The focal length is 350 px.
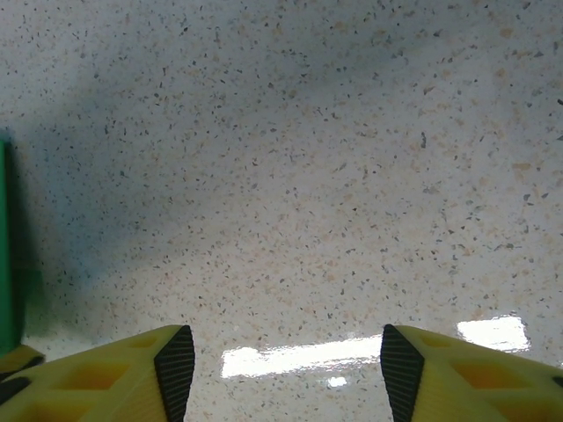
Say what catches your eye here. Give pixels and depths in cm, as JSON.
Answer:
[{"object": "paper", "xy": [4, 246], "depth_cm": 26.8}]

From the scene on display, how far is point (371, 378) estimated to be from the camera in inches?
7.83

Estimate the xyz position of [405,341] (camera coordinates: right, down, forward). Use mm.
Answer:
(28, 29, 77)

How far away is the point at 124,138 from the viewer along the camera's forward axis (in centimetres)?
23.1

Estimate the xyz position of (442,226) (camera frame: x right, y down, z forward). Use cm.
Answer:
(8.2, 0.6, 17.5)

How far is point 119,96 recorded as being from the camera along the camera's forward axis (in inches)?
8.95

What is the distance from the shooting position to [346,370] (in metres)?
0.203

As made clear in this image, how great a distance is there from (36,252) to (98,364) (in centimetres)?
26.2

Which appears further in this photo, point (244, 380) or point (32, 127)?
point (32, 127)

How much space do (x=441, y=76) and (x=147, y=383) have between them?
174 millimetres

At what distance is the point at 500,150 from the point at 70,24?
0.276 m

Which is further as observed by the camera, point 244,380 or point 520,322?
point 244,380

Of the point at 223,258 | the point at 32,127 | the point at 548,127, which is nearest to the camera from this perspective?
the point at 548,127

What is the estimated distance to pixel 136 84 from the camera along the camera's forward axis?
0.222 m

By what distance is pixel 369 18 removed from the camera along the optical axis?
0.564ft

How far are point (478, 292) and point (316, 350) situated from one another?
9.6 centimetres

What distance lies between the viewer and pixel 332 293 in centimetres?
19.9

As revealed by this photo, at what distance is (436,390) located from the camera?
2.43 inches
